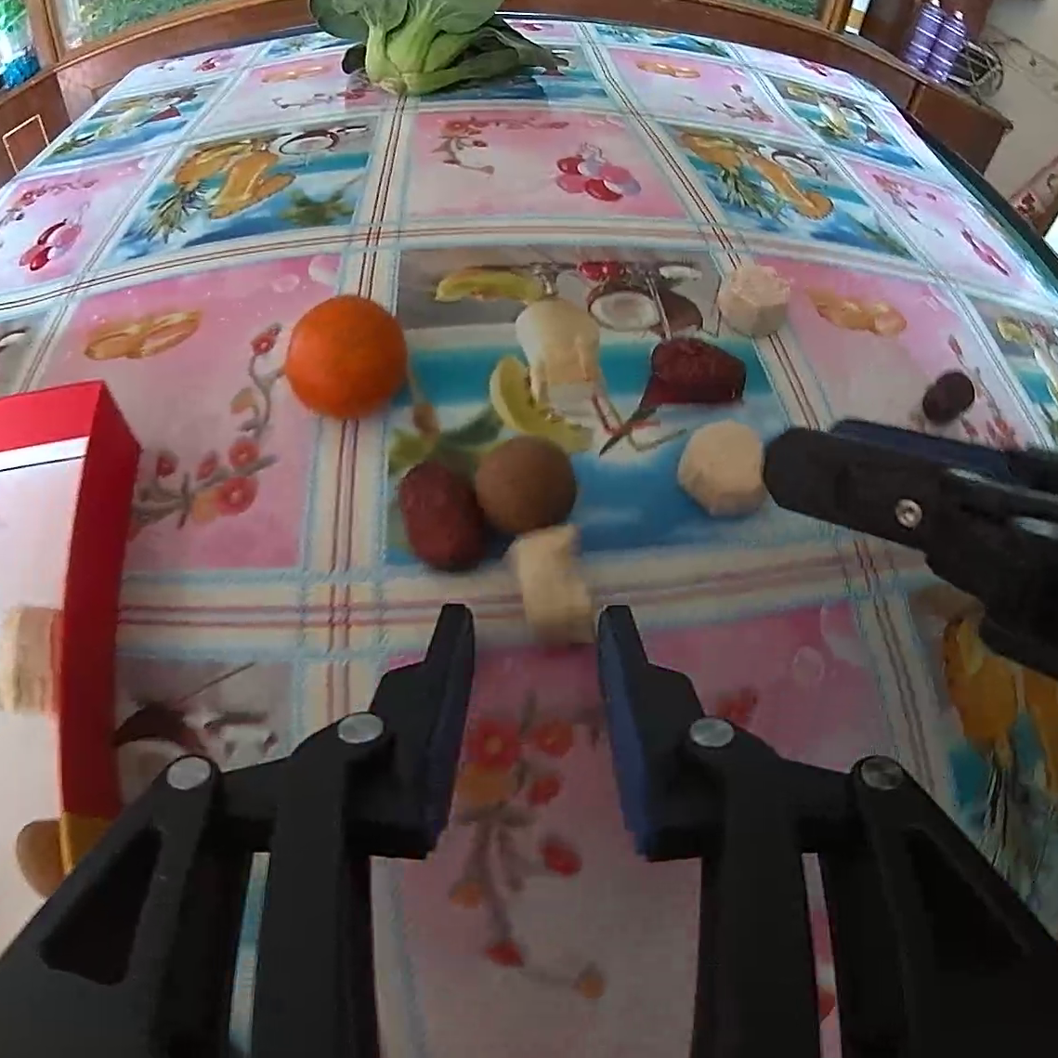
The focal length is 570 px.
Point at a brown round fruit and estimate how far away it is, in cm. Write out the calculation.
Location: (525, 484)
Edge pixels: (478, 496), (574, 471)
Size in pixels = √((574 − 478)² + (496 − 471)²) = 99 px
Physical size ≈ 2.3 cm
Depth = focal length × physical size / size in pixels = 570 × 2.3 / 99 = 13.2 cm
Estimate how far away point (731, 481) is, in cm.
14.0
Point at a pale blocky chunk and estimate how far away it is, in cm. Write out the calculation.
Location: (553, 581)
Edge pixels: (539, 529), (567, 643)
Size in pixels = √((567 − 539)² + (643 − 529)²) = 117 px
Physical size ≈ 2.5 cm
Depth = focal length × physical size / size in pixels = 570 × 2.5 / 117 = 12.2 cm
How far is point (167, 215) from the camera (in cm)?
21.1
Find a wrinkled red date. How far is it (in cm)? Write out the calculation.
Location: (438, 514)
Edge pixels: (421, 463), (462, 570)
Size in pixels = √((462 − 421)² + (570 − 463)²) = 115 px
Physical size ≈ 2.7 cm
Depth = focal length × physical size / size in pixels = 570 × 2.7 / 115 = 13.4 cm
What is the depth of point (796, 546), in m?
0.145
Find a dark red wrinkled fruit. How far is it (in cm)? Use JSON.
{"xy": [694, 372], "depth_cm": 16.2}
